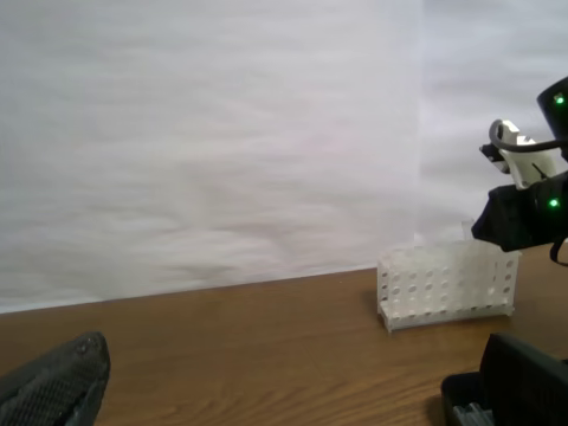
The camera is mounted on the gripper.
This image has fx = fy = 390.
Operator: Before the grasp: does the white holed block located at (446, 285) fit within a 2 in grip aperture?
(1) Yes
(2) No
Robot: (2) No
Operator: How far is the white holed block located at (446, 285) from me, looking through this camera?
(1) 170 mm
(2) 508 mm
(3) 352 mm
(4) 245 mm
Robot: (2) 508 mm
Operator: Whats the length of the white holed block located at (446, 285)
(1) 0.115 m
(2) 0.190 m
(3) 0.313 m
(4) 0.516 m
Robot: (2) 0.190 m
